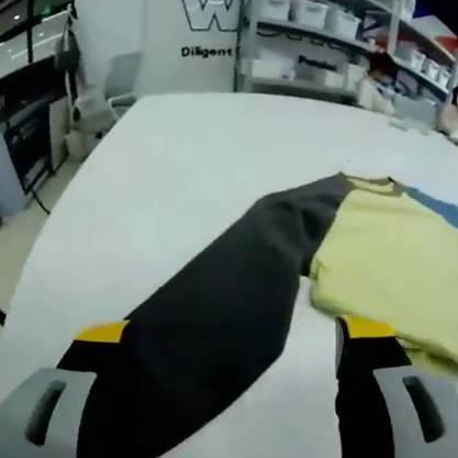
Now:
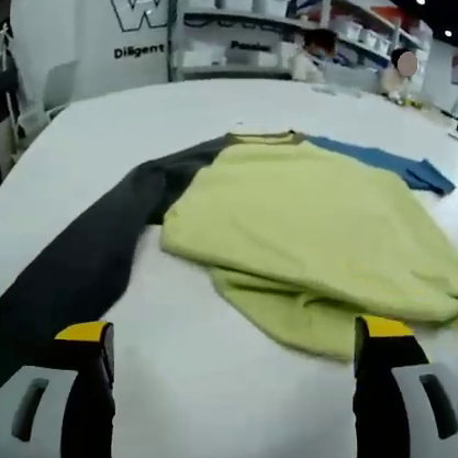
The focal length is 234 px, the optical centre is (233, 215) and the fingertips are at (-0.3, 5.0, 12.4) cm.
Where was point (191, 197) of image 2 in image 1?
[330, 246]
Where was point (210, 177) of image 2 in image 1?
[341, 226]
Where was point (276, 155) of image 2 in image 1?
[385, 207]
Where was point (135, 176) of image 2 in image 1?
[270, 211]
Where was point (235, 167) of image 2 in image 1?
[357, 216]
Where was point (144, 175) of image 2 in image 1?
[277, 211]
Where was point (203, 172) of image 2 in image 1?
[337, 221]
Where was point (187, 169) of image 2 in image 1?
[318, 213]
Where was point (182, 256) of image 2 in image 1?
[326, 309]
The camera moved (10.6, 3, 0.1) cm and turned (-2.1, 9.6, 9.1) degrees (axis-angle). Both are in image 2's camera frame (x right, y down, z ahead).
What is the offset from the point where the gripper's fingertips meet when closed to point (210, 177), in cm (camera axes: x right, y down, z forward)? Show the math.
Match in image 1: (341, 226)
Lens distortion: too large to triangulate
Depth by eye ≈ 26.1 cm
Right of the camera ≈ -2.6 cm
Down from the camera ≈ -4.4 cm
From the fingertips = (right, down, depth) - fingertips = (-2.6, -4.4, 26.1) - (-0.3, 5.0, 12.4) = (-2.3, -9.4, 13.7) cm
If I closed now, would that point be between the fingertips? no
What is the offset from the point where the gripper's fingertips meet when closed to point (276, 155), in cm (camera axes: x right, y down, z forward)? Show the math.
Match in image 1: (385, 207)
Lens distortion: too large to triangulate
Depth by eye ≈ 31.6 cm
Right of the camera ≈ 6.0 cm
Down from the camera ≈ -8.5 cm
From the fingertips = (right, down, depth) - fingertips = (6.0, -8.5, 31.6) - (-0.3, 5.0, 12.4) = (6.3, -13.5, 19.2) cm
If I closed now, would that point be between the fingertips? no
